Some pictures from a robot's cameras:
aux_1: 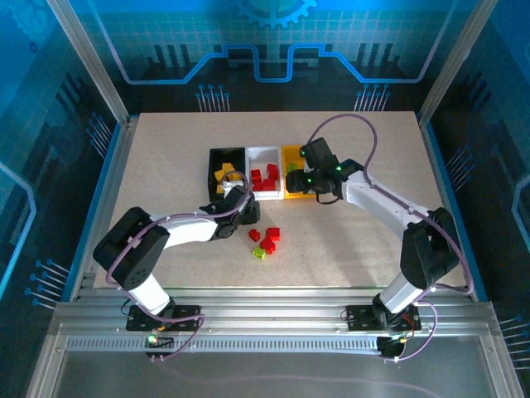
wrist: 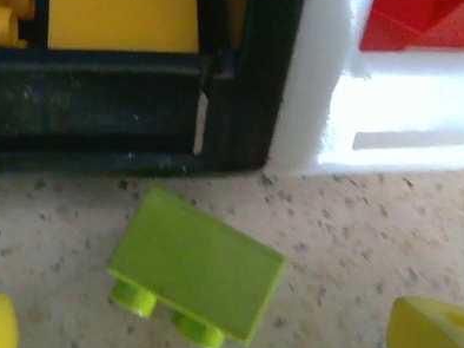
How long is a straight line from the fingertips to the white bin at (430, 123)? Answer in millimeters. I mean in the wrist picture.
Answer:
64 millimeters
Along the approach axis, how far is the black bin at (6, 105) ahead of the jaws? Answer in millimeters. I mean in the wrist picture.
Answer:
12 millimeters
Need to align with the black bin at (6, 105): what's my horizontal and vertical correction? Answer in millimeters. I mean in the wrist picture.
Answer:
left: 37 millimeters; up: 42 millimeters
